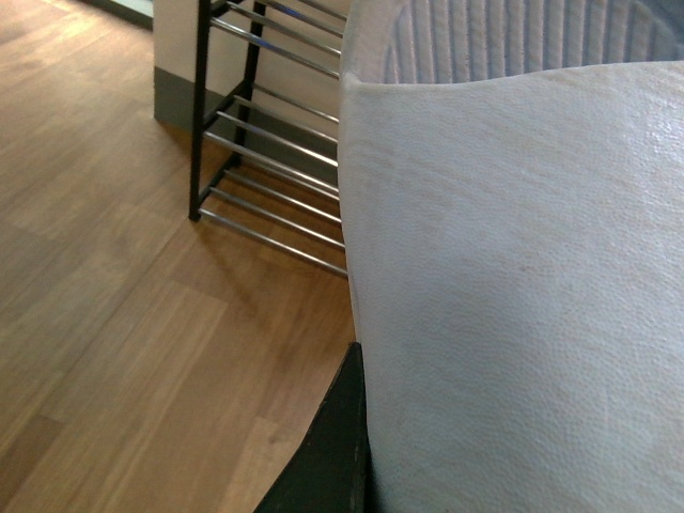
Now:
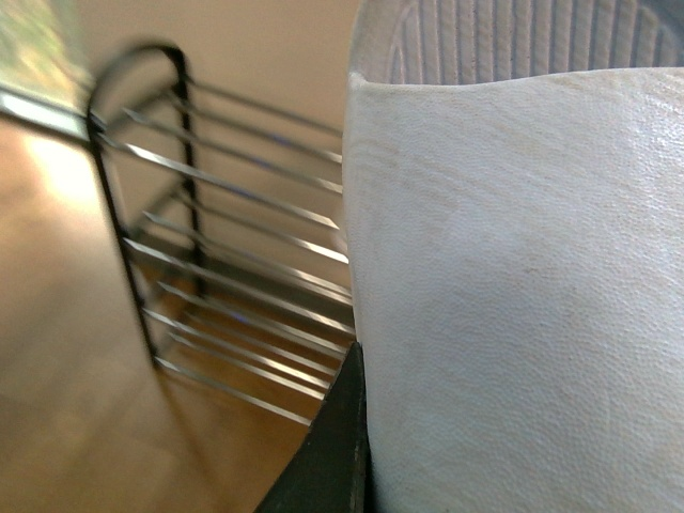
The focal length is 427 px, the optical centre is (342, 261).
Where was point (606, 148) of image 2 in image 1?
moved
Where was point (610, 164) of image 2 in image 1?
moved
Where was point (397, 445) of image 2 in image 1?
on the gripper
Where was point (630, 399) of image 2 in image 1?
moved
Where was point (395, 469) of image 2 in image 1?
on the gripper
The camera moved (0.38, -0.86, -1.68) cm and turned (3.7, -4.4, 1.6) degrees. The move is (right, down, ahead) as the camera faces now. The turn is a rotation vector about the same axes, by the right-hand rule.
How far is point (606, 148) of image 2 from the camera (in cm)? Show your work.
In image 1: it moved, so can't triangulate
Depth by eye ~ 6.8 cm
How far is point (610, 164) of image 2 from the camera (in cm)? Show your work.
In image 1: it moved, so can't triangulate
Depth by eye ~ 6.7 cm
